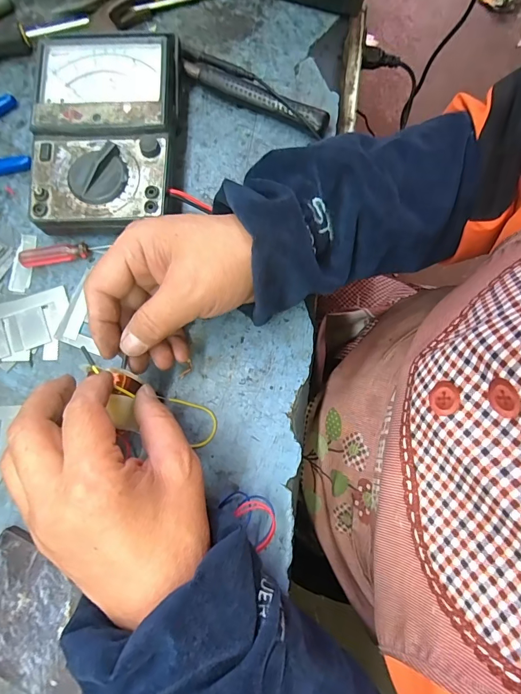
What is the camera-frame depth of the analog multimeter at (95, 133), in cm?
34.1
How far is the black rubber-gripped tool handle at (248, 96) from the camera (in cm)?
36.5
